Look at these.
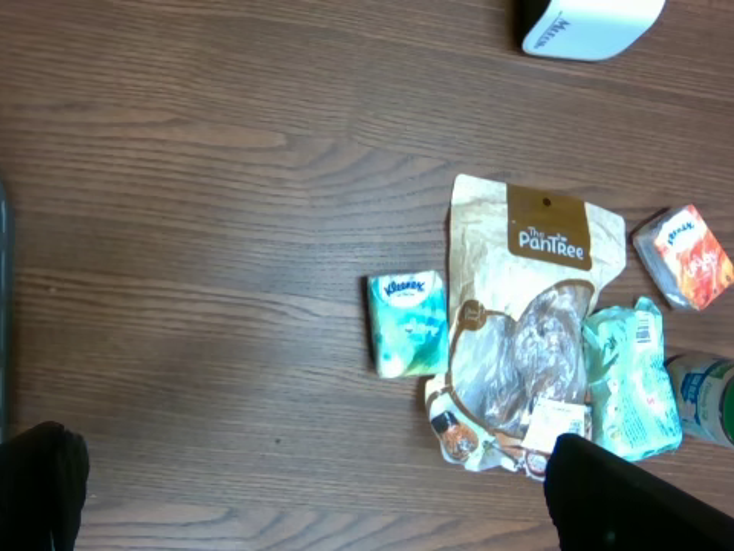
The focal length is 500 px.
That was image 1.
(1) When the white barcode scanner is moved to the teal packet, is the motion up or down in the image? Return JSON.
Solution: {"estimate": "down"}
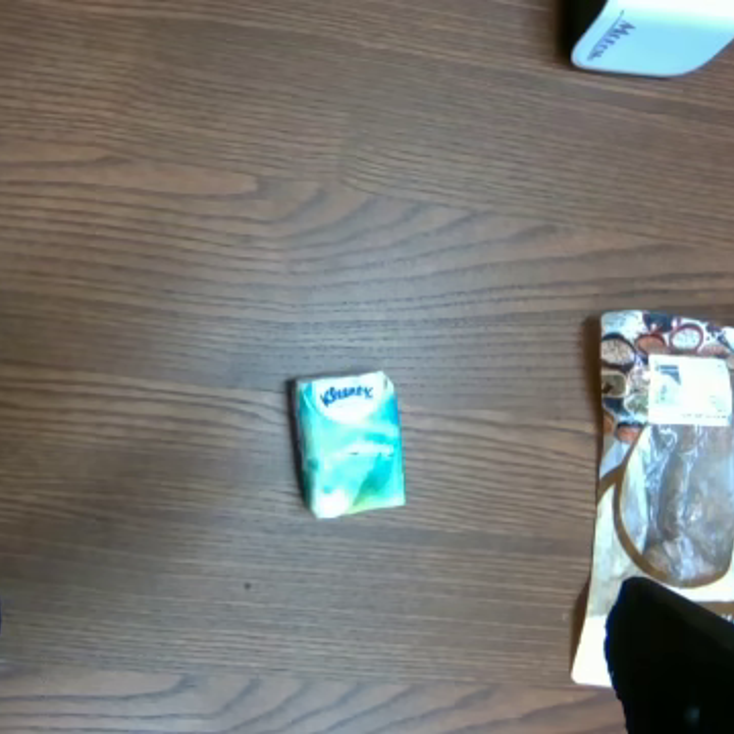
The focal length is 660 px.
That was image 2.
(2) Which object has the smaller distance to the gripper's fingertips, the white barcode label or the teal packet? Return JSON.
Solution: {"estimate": "teal packet"}
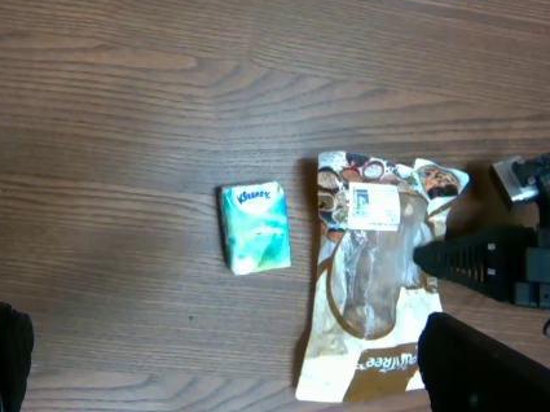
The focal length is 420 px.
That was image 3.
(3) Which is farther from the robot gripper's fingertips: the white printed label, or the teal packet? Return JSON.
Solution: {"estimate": "white printed label"}
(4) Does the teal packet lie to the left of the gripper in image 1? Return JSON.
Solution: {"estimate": false}
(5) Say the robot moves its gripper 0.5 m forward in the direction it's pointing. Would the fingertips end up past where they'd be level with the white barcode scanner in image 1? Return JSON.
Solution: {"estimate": true}
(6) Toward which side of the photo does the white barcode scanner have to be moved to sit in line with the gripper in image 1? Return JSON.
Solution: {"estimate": "left"}
